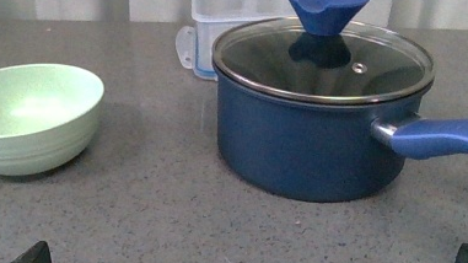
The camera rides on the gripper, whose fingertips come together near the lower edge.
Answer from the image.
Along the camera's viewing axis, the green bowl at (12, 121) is 44.3cm out.
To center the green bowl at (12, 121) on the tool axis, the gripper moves 18.2cm left and 13.2cm down.
